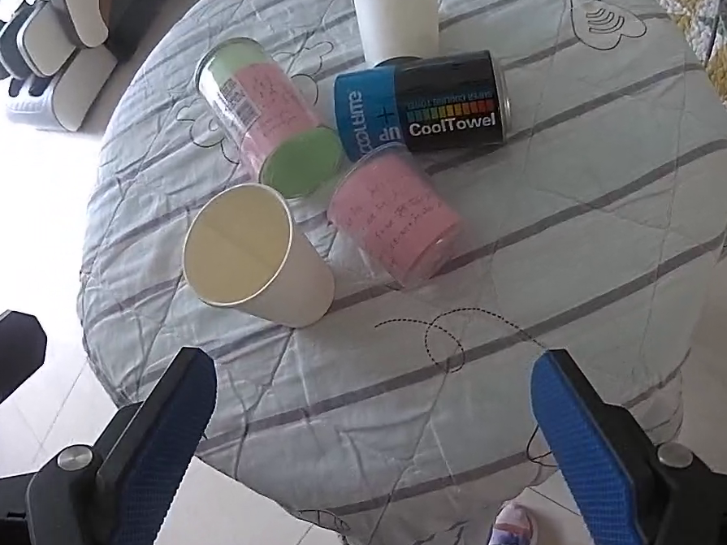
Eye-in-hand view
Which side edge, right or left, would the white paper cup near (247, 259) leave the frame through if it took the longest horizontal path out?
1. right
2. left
1.

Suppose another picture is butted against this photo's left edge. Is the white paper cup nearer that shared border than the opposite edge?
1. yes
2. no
1.

